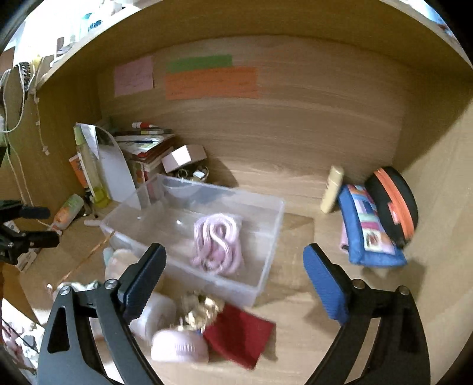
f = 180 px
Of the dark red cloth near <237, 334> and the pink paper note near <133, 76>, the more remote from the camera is the pink paper note.
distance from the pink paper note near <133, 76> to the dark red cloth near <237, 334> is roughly 53.2 cm
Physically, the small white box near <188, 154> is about 9.3 cm in length.
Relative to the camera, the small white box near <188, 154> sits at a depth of 33.2 cm.
